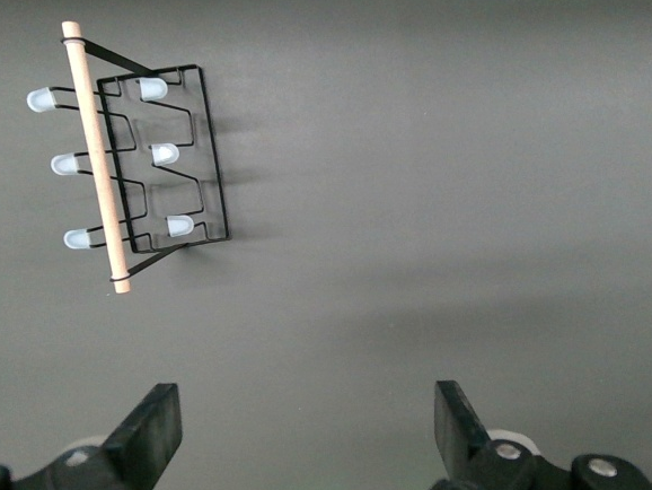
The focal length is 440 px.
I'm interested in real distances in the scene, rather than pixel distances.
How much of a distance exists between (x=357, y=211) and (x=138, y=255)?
12.11 inches

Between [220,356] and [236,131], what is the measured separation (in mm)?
315

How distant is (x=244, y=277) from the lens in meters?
0.611

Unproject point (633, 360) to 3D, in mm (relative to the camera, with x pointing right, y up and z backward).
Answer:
(450, -169, -624)

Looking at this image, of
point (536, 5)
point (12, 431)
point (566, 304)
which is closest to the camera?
point (536, 5)

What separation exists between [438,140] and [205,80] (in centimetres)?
31.3

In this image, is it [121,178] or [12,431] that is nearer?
[121,178]

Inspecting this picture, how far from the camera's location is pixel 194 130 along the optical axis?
0.579 meters

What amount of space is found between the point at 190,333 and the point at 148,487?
0.523 metres

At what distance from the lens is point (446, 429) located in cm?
13.4

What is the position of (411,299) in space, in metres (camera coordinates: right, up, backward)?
(0.120, -0.077, -0.613)

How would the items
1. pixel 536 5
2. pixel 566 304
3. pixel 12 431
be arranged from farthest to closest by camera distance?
1. pixel 12 431
2. pixel 566 304
3. pixel 536 5

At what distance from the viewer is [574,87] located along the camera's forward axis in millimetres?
561

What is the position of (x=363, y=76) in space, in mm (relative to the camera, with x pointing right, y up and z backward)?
(49, 218, -563)

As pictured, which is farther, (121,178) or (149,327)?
(149,327)

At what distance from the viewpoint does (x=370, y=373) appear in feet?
2.074

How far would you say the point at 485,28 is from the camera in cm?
55.1

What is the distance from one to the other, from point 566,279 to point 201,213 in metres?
0.517

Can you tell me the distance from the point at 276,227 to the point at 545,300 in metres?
0.392

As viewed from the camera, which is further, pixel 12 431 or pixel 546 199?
pixel 12 431

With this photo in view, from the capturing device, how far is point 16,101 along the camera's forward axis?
576mm

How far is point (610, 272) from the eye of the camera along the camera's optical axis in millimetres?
602

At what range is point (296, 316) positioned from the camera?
619mm
